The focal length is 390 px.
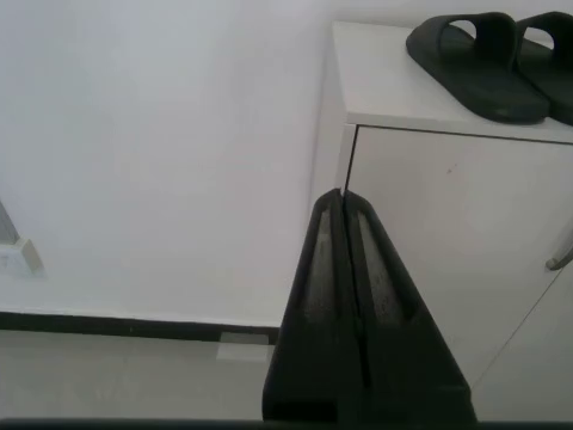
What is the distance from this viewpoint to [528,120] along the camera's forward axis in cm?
26.5

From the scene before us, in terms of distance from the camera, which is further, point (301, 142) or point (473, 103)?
point (301, 142)

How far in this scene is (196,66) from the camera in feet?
1.674

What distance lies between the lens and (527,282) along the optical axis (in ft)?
1.207

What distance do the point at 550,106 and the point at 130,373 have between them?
2.773 ft

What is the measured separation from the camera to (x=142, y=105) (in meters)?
0.544

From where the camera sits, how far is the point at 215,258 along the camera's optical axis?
0.715 metres

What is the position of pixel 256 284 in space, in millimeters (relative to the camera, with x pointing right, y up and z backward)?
(-59, -136, -757)

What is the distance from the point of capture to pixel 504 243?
1.096 feet

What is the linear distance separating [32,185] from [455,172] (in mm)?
626

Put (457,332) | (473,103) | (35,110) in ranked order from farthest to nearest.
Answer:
1. (35,110)
2. (457,332)
3. (473,103)

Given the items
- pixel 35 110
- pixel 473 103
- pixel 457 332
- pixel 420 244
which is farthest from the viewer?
pixel 35 110

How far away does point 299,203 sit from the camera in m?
0.627

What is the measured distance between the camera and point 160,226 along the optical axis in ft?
2.203

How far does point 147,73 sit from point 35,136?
0.663 feet

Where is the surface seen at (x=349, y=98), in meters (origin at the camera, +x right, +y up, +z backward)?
(0.044, 0.082, -0.271)

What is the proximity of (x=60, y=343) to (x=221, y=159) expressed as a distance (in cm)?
58.2

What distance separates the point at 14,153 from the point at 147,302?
0.359 meters

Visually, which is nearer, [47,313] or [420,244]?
[420,244]

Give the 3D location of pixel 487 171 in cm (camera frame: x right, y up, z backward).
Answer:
(15.3, 3.3, -28.7)

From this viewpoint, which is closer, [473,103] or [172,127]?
[473,103]

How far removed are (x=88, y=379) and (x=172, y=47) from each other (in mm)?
668

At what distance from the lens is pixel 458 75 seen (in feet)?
0.959
